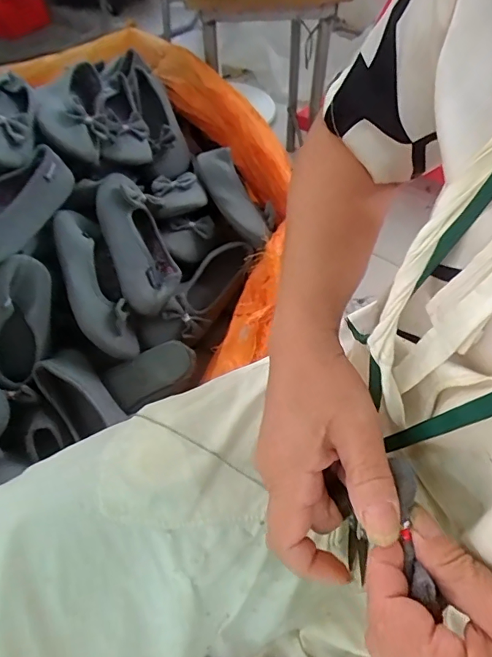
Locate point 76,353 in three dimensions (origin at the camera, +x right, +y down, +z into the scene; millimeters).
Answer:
(-254, 38, 689)

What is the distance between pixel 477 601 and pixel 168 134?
2.743ft

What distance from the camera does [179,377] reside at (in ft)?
2.143

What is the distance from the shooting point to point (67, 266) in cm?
65.1

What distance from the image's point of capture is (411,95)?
26.0cm

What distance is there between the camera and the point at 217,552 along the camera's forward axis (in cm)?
32.1

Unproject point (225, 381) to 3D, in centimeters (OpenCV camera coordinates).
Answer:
(-1.8, 4.6, 40.1)

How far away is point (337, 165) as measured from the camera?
0.330 meters

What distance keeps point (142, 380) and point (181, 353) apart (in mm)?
67

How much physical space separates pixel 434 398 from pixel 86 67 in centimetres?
91.2

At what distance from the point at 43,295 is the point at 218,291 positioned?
0.264 meters

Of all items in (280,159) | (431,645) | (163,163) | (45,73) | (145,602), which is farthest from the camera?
(45,73)

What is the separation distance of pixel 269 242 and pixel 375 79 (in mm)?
357

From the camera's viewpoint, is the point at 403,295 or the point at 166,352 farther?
the point at 166,352

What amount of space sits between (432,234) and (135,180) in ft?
2.492

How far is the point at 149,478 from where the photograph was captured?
323mm

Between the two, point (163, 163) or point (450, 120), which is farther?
point (163, 163)

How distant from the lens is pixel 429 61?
0.792 ft

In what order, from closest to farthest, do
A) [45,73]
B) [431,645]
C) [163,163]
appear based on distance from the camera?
[431,645]
[163,163]
[45,73]

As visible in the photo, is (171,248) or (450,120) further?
(171,248)

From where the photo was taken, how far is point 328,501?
0.261 metres

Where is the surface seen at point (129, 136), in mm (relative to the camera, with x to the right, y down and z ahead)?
(-204, -336, 803)

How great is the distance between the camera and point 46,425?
0.626 meters
